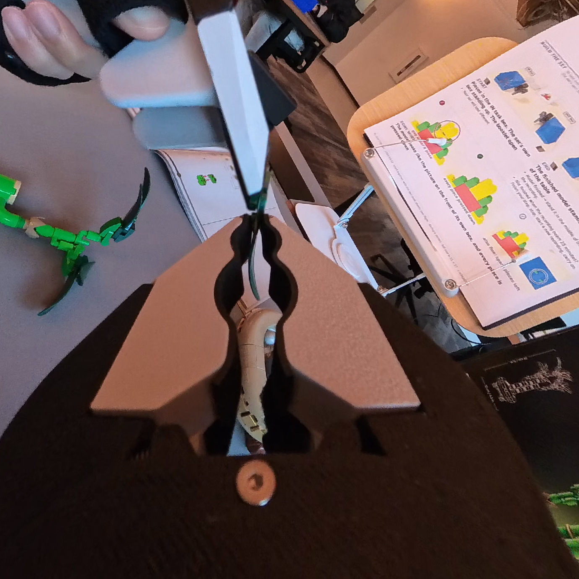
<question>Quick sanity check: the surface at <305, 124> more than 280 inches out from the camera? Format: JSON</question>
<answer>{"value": false}</answer>
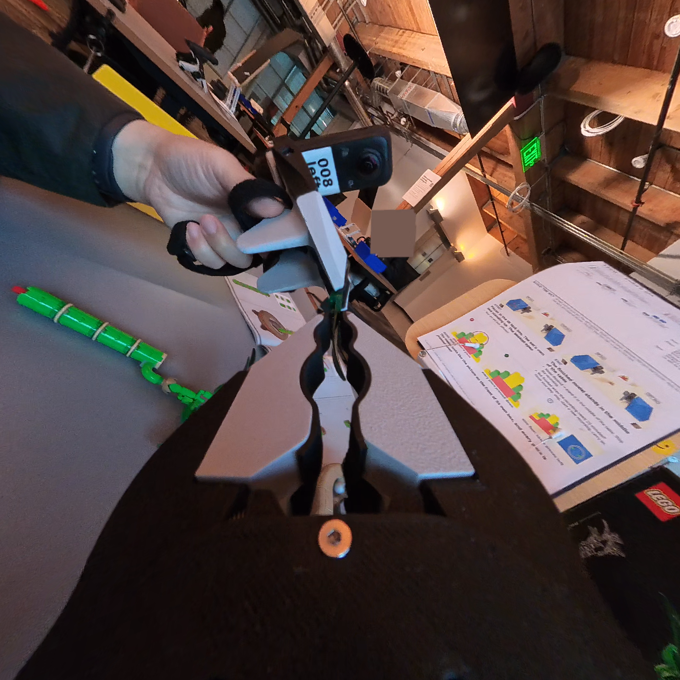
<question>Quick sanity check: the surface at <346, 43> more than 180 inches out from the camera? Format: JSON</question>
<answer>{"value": false}</answer>
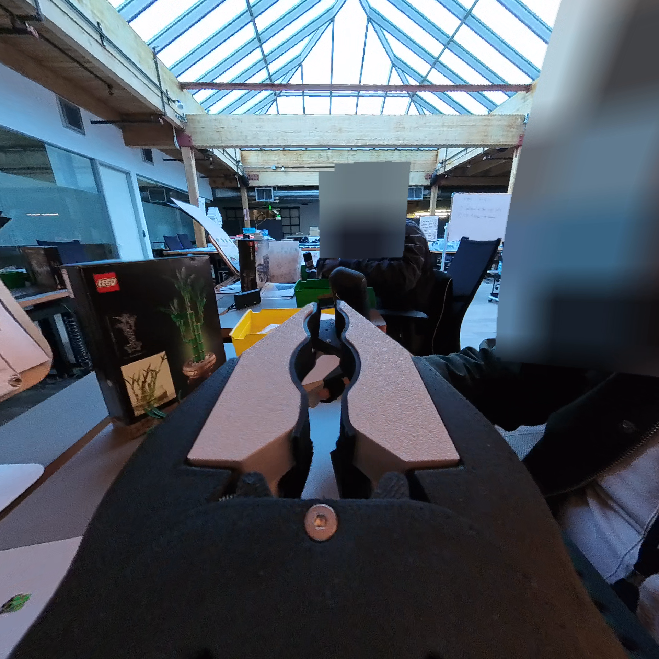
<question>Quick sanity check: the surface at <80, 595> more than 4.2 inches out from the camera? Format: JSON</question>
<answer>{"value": false}</answer>
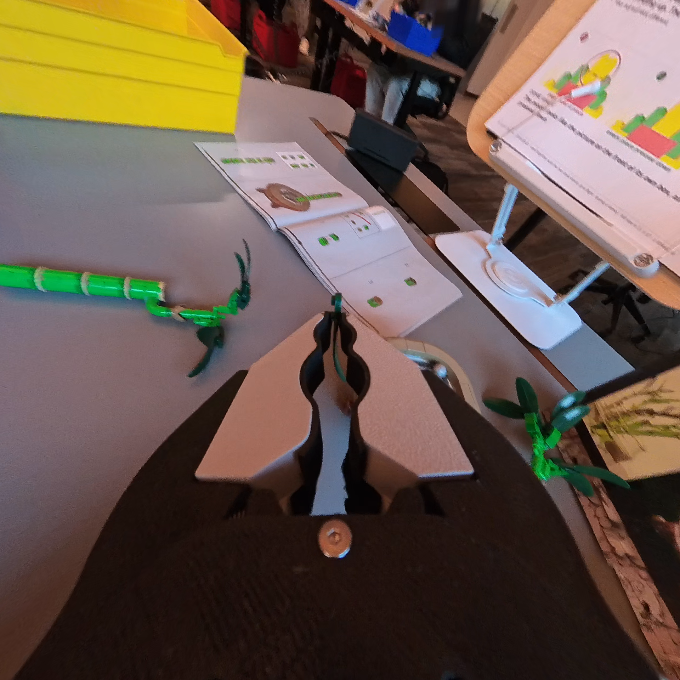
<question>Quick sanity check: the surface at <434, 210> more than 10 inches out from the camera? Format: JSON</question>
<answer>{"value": true}</answer>
